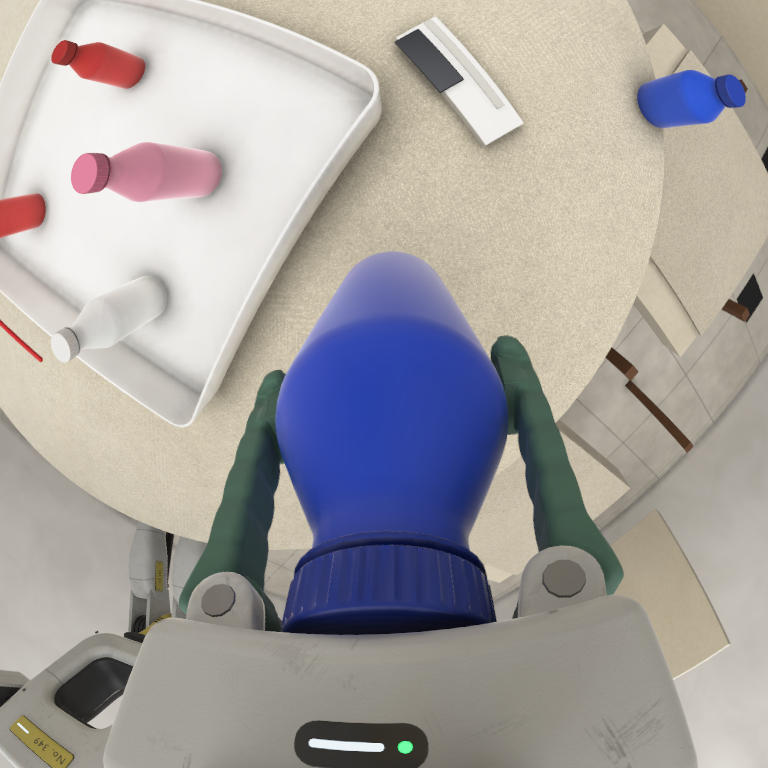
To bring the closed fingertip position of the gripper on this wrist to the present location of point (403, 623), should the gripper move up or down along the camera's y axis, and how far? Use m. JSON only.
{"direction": "down", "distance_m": 0.044}

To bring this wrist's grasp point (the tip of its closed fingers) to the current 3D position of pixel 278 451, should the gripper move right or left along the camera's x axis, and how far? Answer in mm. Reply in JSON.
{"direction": "left", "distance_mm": 49}

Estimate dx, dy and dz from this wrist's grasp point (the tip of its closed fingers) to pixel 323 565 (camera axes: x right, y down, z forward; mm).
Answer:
(-16, 36, -112)

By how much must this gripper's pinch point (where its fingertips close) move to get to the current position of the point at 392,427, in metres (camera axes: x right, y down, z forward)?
(-0.002, 0.011, -0.084)

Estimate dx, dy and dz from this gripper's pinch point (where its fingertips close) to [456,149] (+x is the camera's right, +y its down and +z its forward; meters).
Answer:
(0.076, -0.258, 0.160)

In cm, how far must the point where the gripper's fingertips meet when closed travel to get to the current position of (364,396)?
7.8

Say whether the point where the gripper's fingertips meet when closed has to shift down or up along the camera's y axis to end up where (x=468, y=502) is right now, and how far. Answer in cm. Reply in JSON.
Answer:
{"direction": "down", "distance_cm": 3.2}

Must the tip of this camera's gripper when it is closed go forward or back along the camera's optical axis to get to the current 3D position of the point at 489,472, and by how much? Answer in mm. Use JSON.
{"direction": "back", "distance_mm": 71}

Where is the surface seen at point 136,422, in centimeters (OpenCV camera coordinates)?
(-43.0, 6.7, 52.6)

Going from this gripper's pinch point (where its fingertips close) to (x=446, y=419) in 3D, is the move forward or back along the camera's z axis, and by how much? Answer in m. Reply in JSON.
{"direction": "back", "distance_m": 0.079}

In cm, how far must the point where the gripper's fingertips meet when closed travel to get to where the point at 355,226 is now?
27.5

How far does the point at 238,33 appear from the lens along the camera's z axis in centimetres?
25.4

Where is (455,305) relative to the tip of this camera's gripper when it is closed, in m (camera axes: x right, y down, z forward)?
(0.032, -0.039, 0.001)

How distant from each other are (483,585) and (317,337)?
0.309 feet

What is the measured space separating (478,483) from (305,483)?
4.9 centimetres

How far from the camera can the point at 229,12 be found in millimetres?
191

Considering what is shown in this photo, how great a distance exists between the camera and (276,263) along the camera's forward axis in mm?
360

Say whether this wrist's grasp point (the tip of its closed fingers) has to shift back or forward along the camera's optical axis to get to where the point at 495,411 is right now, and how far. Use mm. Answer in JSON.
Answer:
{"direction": "back", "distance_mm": 62}

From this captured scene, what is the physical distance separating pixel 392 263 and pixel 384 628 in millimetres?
202

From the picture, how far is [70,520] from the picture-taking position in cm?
153.7
